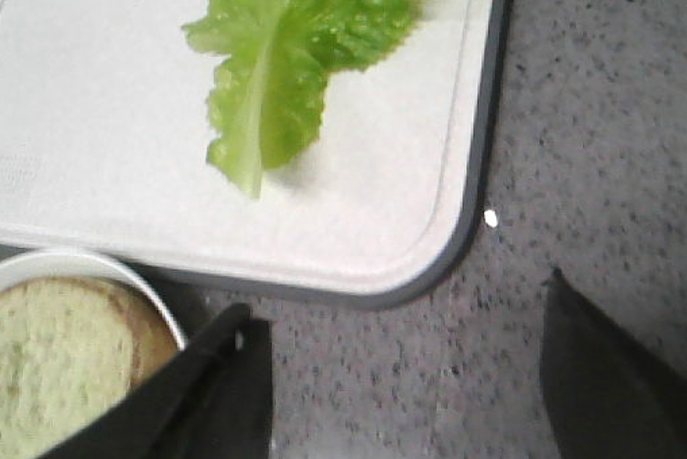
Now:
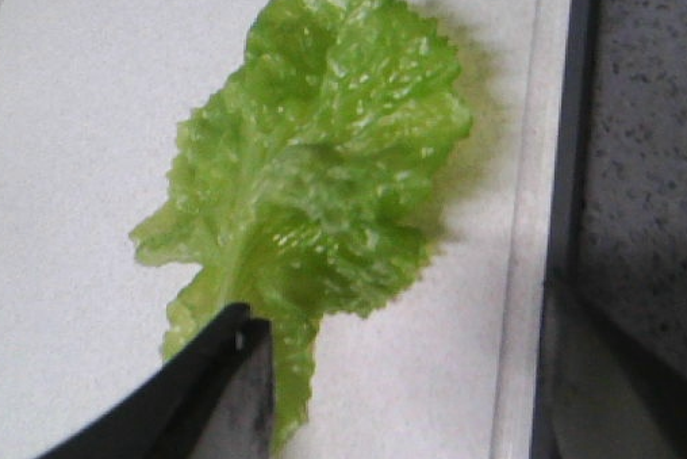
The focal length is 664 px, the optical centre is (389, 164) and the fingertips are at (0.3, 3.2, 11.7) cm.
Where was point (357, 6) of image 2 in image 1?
out of view
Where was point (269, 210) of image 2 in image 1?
out of view
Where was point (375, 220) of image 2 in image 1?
out of view
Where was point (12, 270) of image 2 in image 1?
[59, 78]
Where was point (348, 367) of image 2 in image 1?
[349, 102]
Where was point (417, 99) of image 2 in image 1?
out of view
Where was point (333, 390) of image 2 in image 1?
[338, 117]
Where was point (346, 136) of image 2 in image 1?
out of view
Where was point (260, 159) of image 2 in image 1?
out of view
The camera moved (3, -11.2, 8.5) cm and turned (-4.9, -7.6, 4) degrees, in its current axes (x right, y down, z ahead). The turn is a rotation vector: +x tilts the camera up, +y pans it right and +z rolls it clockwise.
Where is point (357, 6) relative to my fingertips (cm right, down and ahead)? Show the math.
Same point in image 1: out of view, so can't triangulate
Estimated depth: about 20.5 cm
Right of the camera = (x - centre x) * depth / focal length = (357 - 389) * 20.5 / 664 = -1.0 cm
Down from the camera = (y - centre y) * depth / focal length = (6 - 164) * 20.5 / 664 = -4.9 cm
From the fingertips = (right, down, depth) - fingertips = (-1.0, -4.9, 20.5) - (0.3, 3.2, 11.7) = (-1.3, -8.1, 8.8) cm
Would the fingertips close on that exact spot? no
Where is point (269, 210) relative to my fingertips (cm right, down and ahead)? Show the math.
Same point in image 1: out of view, so can't triangulate
Estimated depth: about 20.2 cm
Right of the camera = (x - centre x) * depth / focal length = (269 - 389) * 20.2 / 664 = -3.7 cm
Down from the camera = (y - centre y) * depth / focal length = (210 - 164) * 20.2 / 664 = 1.4 cm
From the fingertips = (right, down, depth) - fingertips = (-3.7, 1.4, 20.2) - (0.3, 3.2, 11.7) = (-4.0, -1.8, 8.5) cm
Would the fingertips close on that exact spot? no
